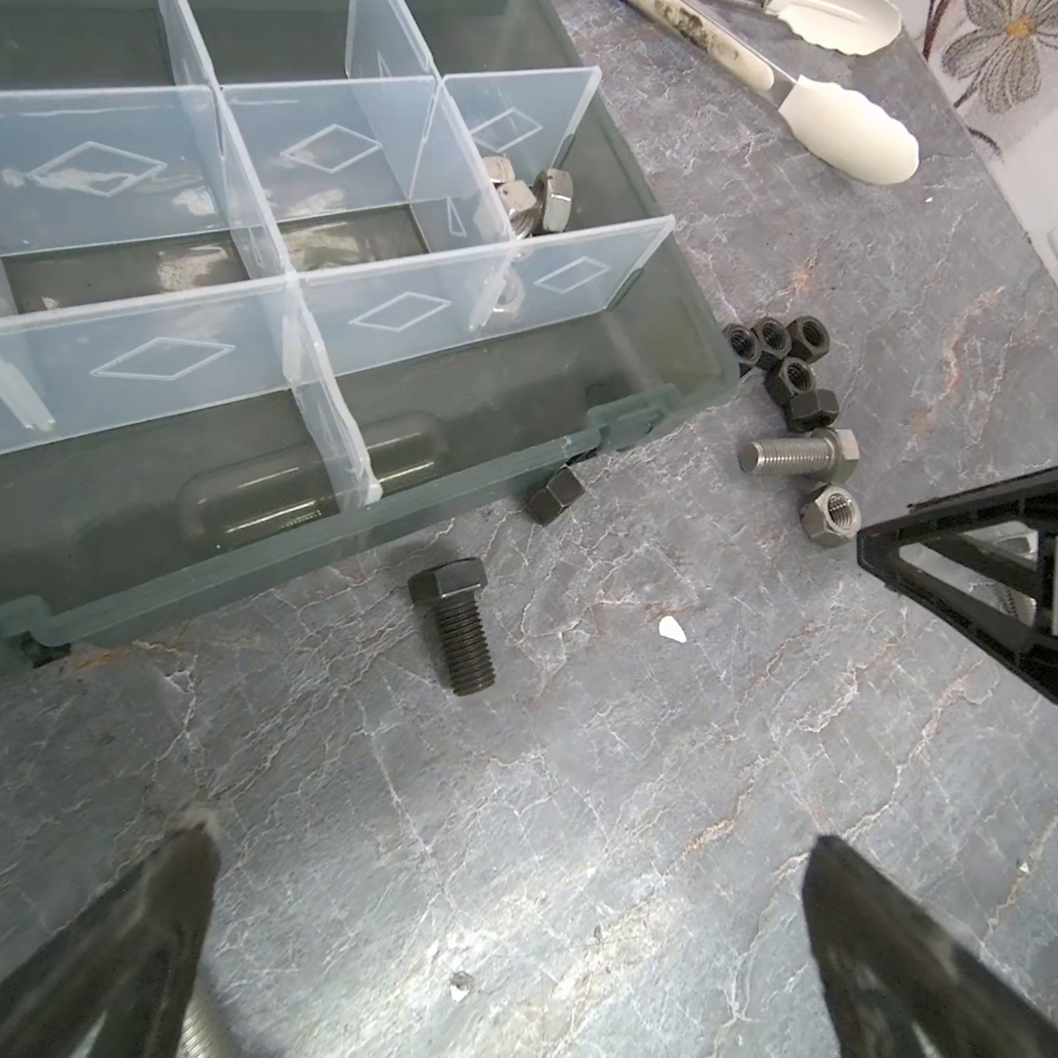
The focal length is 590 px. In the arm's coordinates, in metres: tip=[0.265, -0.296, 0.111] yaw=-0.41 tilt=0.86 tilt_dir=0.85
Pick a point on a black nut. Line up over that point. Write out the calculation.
Black nut: pixel (815, 409)
Where the gripper would land: (391, 808)
Offset right in the image ≈ 0.183 m
Offset up in the image ≈ 0.154 m
Image right, in the arm's axes = (cos(yaw), sin(yaw)) = (cos(-0.41), sin(-0.41)) = (0.917, -0.399)
Image up, in the arm's axes = (-sin(yaw), cos(yaw)) = (0.399, 0.917)
Move = offset right × image right + offset up × image up = 0.183 × (0.917, -0.399) + 0.154 × (0.399, 0.917) = (0.229, 0.068) m
Goal = tip + move = (0.265, -0.296) + (0.229, 0.068) = (0.494, -0.228) m
Distance to move = √(0.229² + 0.068²) = 0.239 m
Lined up already (within 0.02 m)? 0.239 ≥ 0.02, so no
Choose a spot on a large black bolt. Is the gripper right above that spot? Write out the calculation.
Large black bolt: pixel (444, 589)
Where the gripper would land: (391, 808)
Offset right in the image ≈ 0.009 m
Offset up in the image ≈ 0.060 m
Image right, in the arm's axes = (cos(yaw), sin(yaw)) = (cos(-0.41), sin(-0.41)) = (0.917, -0.399)
Image up, in the arm's axes = (-sin(yaw), cos(yaw)) = (0.399, 0.917)
Move = offset right × image right + offset up × image up = 0.009 × (0.917, -0.399) + 0.060 × (0.399, 0.917) = (0.032, 0.051) m
Goal = tip + move = (0.265, -0.296) + (0.032, 0.051) = (0.297, -0.245) m
Distance to move = √(0.032² + 0.051²) = 0.060 m
Lined up (within 0.02 m)? 0.060 ≥ 0.02, so no
